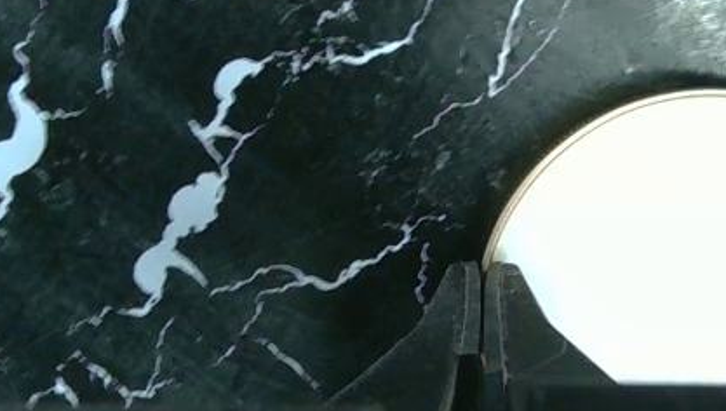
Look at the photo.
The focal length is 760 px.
<question>Need depth of point (613, 298) from the camera. [cm]</question>
<answer>15.2cm</answer>
<question>Need depth of point (279, 86) from the camera. [cm]</question>
<answer>14.4cm</answer>
<question>Need depth of point (676, 126) from the camera. [cm]</question>
<answer>13.7cm</answer>
<question>Need depth of point (89, 265) from the camera. [cm]</question>
<answer>15.9cm</answer>
<question>Need depth of point (197, 377) from the camera. [cm]</question>
<answer>16.6cm</answer>
